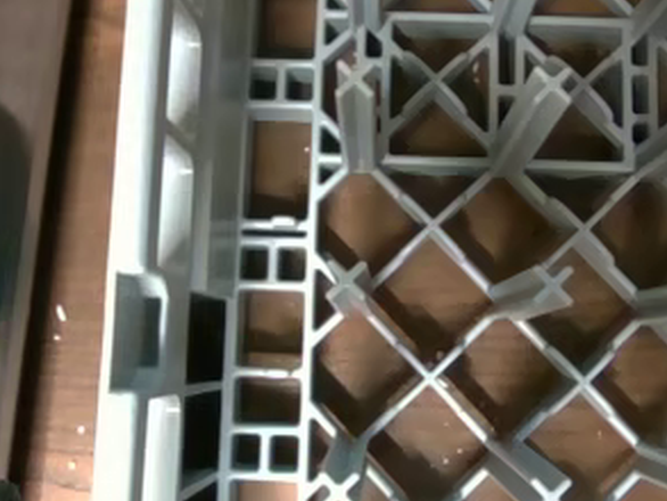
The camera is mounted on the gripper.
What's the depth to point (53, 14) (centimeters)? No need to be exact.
30
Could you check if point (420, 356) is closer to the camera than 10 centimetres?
no
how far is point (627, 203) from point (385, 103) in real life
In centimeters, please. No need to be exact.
10
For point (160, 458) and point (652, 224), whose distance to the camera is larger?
point (652, 224)
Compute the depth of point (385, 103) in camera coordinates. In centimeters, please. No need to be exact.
28
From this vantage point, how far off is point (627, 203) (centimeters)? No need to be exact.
27
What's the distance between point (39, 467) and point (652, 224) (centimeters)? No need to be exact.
25
